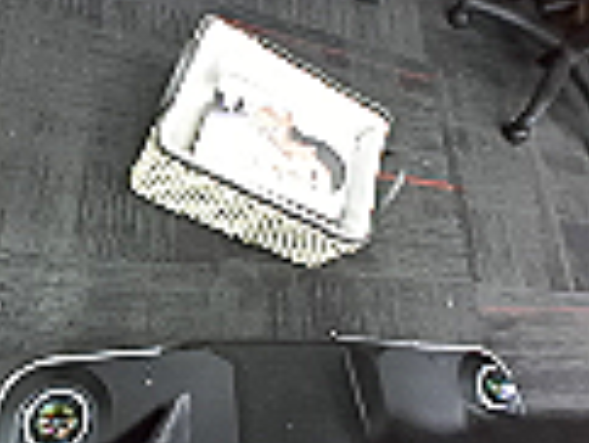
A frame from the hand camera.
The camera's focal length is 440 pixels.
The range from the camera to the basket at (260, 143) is 744 mm.
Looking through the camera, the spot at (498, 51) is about 1500 mm away.
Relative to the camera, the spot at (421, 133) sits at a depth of 1180 mm.
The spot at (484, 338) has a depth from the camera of 1050 mm.
